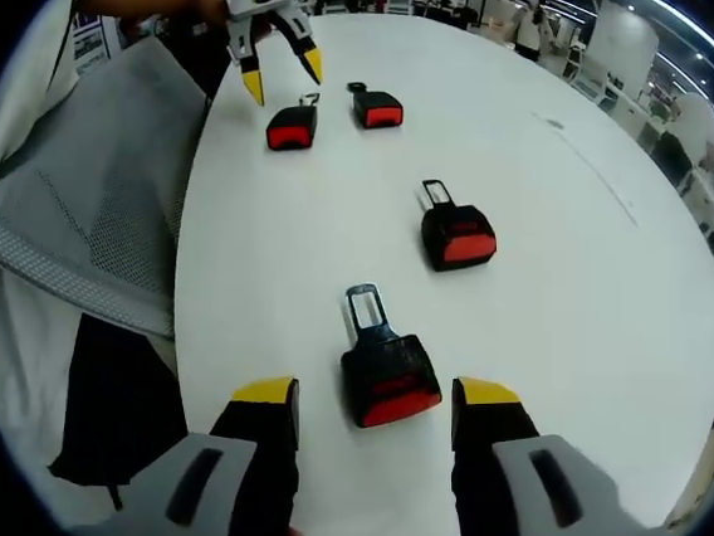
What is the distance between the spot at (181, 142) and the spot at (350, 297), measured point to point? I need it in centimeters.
roughly 34.2 cm
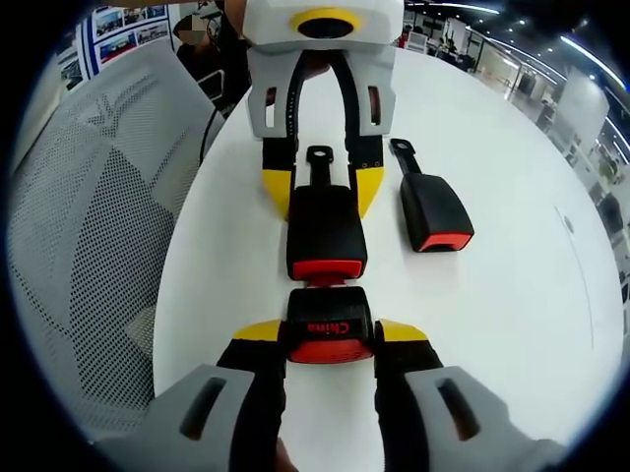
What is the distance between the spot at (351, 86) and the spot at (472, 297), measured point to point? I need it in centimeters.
roughly 18.8 cm
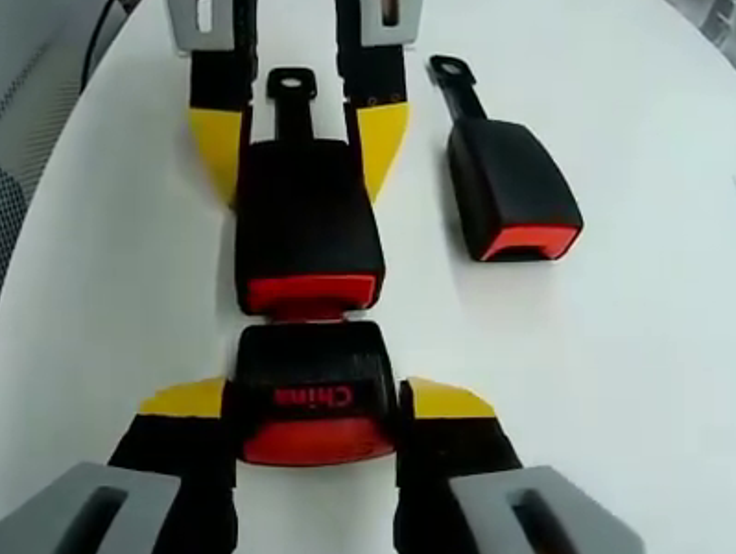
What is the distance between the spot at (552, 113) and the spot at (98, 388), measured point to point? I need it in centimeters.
roughly 31.6 cm
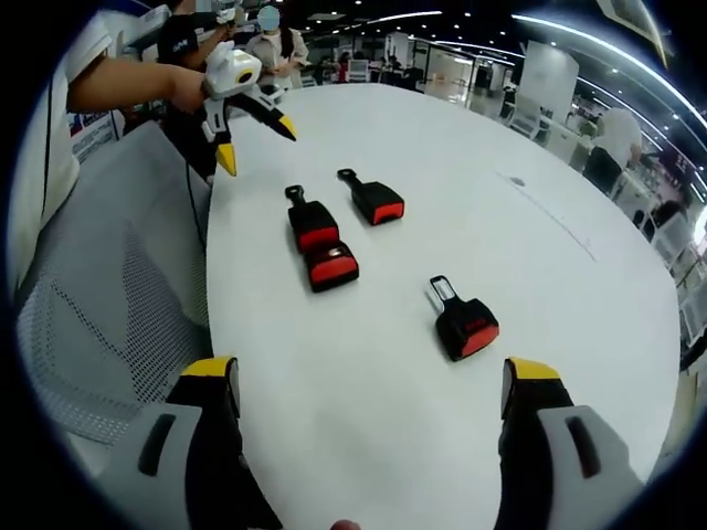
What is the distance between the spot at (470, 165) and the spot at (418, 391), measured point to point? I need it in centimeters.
roughly 52.9 cm
